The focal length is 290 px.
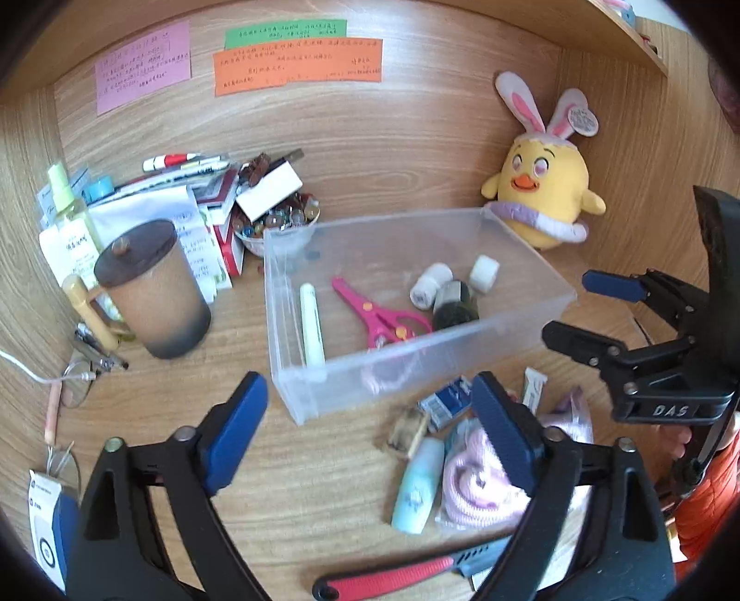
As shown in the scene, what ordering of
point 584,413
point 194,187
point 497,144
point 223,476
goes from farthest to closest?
point 497,144 → point 194,187 → point 584,413 → point 223,476

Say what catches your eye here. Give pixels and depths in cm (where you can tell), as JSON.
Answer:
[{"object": "brown lidded mug", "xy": [157, 287], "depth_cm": 18.4}, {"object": "spray bottle", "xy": [70, 208]}, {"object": "pale blue tube", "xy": [416, 486], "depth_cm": 15.7}, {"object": "clear bag", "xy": [467, 490]}, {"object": "pale green pen", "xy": [312, 324], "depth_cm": 25.1}, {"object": "clear plastic bin", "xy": [553, 278]}]

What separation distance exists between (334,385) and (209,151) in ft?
1.067

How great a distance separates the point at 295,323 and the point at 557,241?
0.361 meters

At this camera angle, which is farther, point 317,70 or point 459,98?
point 459,98

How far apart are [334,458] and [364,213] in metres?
0.340

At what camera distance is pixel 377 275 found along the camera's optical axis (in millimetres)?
326

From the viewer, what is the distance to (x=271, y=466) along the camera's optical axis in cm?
17.3

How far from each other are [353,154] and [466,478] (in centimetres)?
38.2

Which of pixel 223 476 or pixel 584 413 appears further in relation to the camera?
pixel 584 413

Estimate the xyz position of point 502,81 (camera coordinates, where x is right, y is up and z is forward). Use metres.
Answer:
(0.198, 0.321, 0.293)

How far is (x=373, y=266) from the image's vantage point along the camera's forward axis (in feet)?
1.058

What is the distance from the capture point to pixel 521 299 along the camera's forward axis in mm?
283

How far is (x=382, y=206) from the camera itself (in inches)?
16.50

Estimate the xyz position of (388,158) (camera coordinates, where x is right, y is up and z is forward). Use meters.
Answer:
(0.027, 0.199, 0.370)

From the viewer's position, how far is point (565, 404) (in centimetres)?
17.2

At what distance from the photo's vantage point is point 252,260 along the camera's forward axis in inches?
13.62

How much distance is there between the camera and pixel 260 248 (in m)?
0.302
